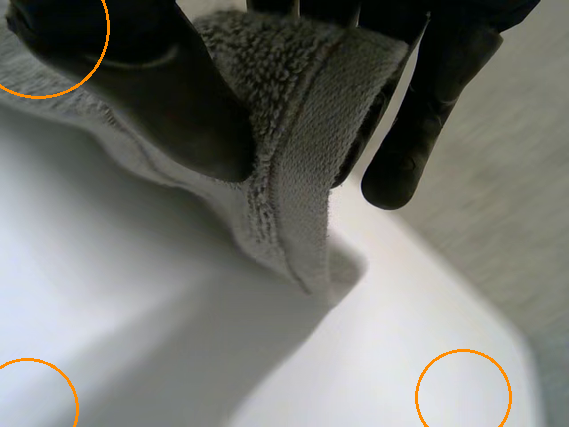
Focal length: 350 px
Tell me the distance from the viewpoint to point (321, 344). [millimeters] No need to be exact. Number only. 316
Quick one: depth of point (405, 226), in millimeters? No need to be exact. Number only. 652
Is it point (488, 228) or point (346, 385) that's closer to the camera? point (346, 385)
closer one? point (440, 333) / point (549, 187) point (440, 333)
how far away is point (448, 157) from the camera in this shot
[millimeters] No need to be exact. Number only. 591
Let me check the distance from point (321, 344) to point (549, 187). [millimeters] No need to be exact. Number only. 461
